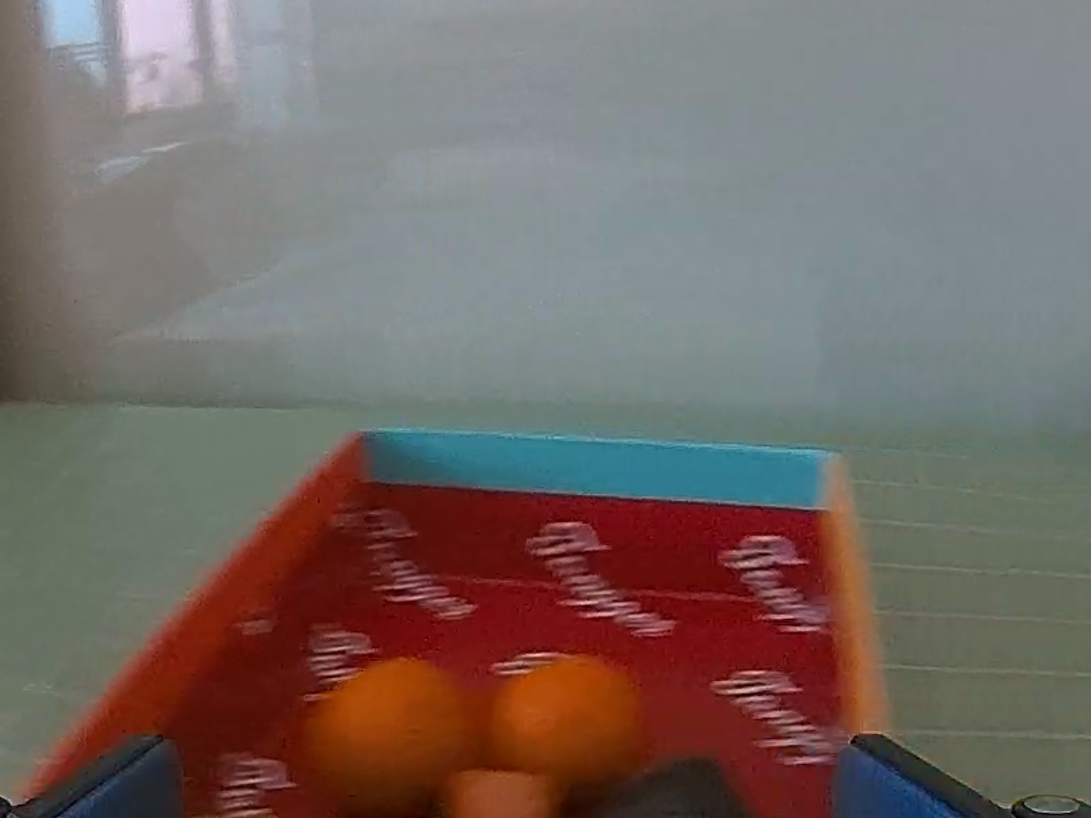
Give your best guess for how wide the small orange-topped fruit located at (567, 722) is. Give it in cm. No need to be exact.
My estimate is 4 centimeters.
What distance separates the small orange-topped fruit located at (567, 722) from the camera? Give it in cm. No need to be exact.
I'd say 25 centimeters.
